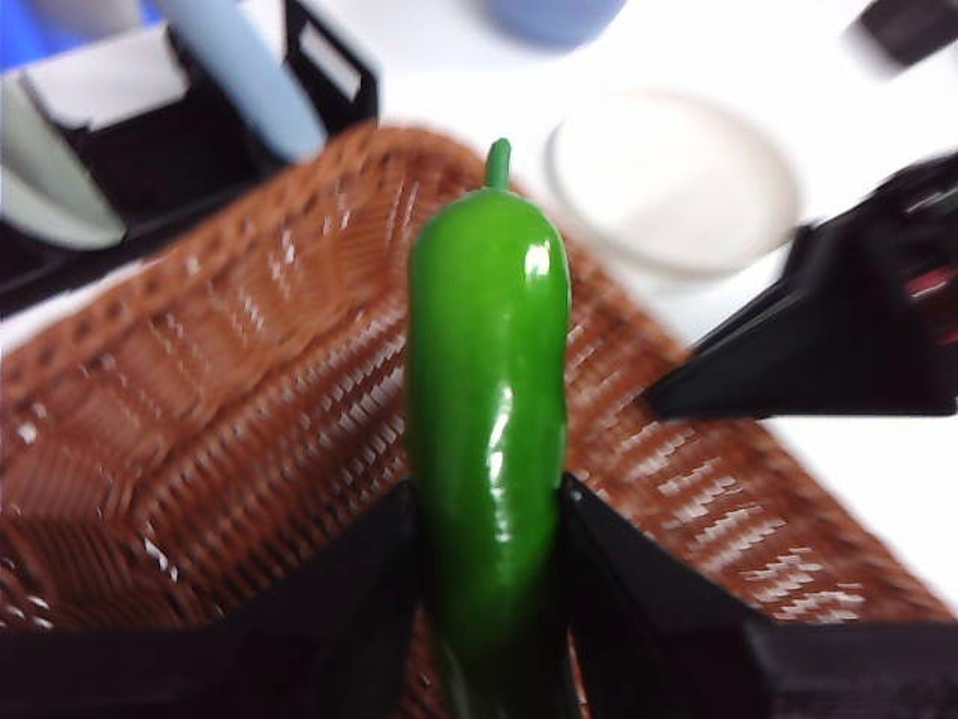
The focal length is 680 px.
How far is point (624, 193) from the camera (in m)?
0.533
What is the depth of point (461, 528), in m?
0.107
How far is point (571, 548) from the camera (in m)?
0.111
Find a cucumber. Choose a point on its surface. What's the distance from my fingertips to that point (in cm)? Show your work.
Where the fingertips would meet: pixel (490, 498), depth ≈ 13.3 cm
Cucumber: pixel (490, 451), depth ≈ 10.4 cm
Forward = object depth - fingertip depth = 10.4 - 13.3 = -2.9 cm
Right of the fingertips ≈ 0.0 cm
Down from the fingertips ≈ -1.3 cm
Distance = √(forward² + right² + down²) = √((-2.9)² + 0.0² + (-1.3)²) = 3.2 cm
